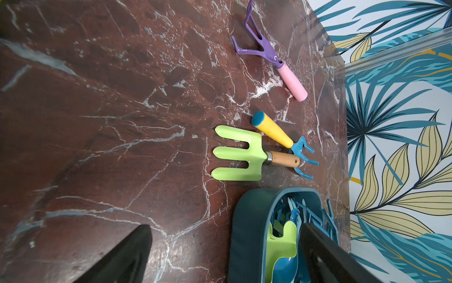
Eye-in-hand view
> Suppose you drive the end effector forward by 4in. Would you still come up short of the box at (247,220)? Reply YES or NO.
NO
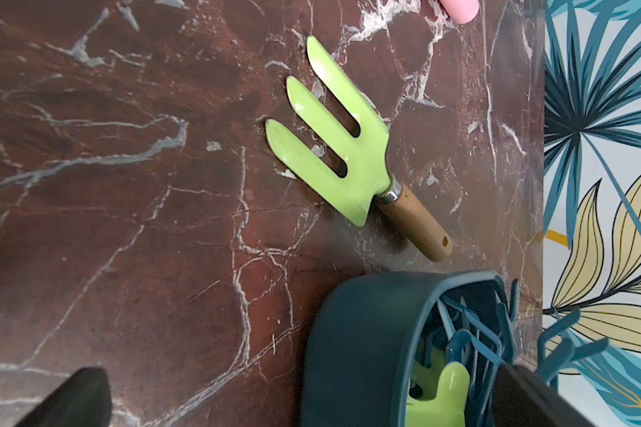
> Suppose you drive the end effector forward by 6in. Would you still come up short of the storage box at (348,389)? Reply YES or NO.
NO
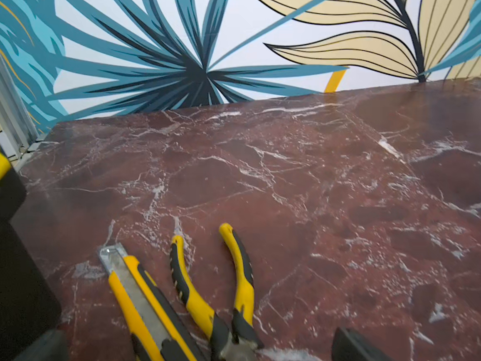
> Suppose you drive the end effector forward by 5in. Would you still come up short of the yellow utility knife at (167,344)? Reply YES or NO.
NO
